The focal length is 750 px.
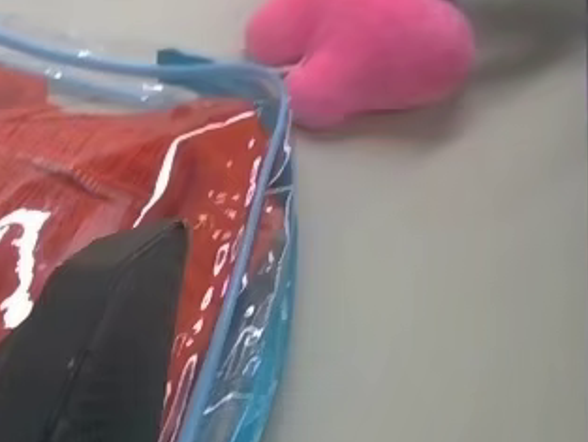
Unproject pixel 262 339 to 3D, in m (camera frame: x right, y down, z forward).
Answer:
(-0.010, 0.037, 0.235)

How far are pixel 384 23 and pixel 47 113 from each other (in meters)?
0.139

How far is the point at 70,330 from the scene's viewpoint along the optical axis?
0.231ft

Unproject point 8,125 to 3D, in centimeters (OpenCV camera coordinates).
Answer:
(-10.5, -3.6, 28.0)

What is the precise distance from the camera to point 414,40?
307mm

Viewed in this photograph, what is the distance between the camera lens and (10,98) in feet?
0.972

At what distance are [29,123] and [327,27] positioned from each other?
0.126 meters

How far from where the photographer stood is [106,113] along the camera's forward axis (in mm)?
296

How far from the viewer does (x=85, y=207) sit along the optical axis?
10.06 inches

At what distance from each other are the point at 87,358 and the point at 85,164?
0.685 ft

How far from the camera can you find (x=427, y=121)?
0.336 m

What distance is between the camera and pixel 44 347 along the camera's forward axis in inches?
2.69

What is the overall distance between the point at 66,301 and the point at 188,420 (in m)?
0.142

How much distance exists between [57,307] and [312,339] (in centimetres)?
18.8

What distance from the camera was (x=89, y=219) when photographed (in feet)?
0.829

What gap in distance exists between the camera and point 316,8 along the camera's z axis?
0.315 meters

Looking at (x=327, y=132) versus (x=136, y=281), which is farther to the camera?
(x=327, y=132)

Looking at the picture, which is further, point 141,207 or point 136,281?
point 141,207

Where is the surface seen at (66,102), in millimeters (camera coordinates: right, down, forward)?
(-91, -48, 304)

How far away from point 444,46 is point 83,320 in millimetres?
269
